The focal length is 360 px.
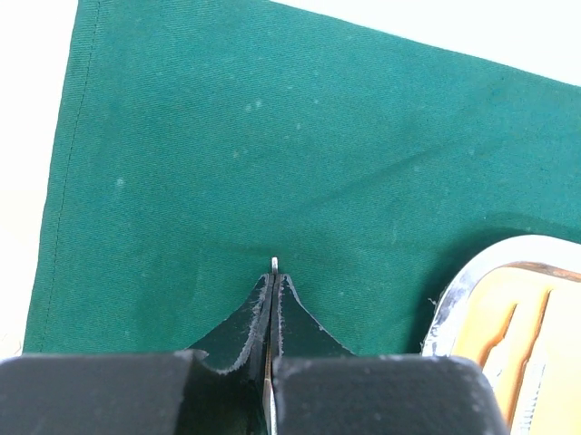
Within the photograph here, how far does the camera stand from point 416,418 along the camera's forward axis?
3.0 centimetres

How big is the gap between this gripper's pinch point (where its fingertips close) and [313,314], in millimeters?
22

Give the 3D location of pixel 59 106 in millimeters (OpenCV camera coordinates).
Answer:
(-92, -45, 136)

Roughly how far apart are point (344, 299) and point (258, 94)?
9.1 cm

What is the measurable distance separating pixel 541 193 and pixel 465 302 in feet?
0.191

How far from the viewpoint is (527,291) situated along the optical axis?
0.150 metres

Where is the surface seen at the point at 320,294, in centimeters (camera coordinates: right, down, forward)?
(1.0, 3.1, 15.0)

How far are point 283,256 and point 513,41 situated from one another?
0.128 m

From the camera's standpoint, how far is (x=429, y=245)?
5.88 inches

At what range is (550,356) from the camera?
6.10 inches

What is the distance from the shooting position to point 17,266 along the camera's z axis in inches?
5.62

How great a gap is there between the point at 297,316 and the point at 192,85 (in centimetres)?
9.8

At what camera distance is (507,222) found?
15.0 cm

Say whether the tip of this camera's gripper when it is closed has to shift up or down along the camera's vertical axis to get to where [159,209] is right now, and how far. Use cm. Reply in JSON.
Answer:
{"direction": "up", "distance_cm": 2.9}

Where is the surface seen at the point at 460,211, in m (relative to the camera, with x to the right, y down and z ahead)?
(0.069, -0.004, 0.148)

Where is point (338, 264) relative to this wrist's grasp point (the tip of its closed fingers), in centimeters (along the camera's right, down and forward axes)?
(2.6, -0.6, 0.0)

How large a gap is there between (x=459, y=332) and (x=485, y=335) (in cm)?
1.2

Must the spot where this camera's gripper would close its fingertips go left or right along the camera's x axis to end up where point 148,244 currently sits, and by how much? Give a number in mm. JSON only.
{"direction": "left", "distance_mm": 52}

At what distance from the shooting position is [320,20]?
0.137m

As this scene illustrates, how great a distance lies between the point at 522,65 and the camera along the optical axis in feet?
0.471

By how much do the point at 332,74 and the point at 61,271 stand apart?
0.446 feet

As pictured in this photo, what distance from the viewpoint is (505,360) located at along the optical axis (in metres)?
0.154
